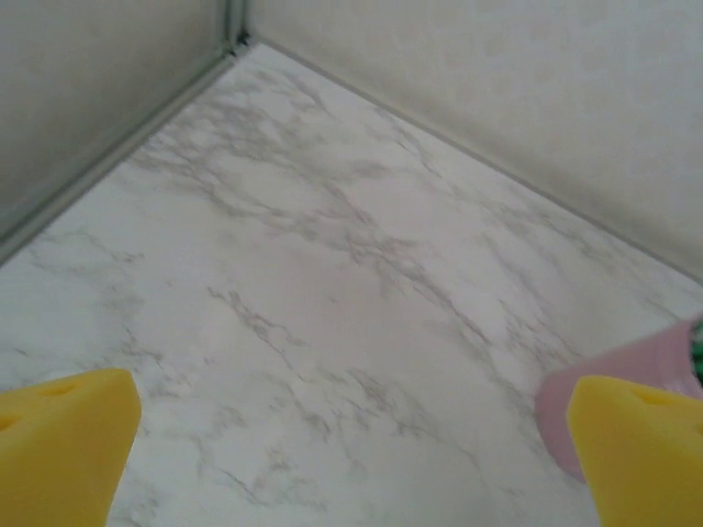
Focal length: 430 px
claw tip to the pink pot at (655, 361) distance ... 0.289 m
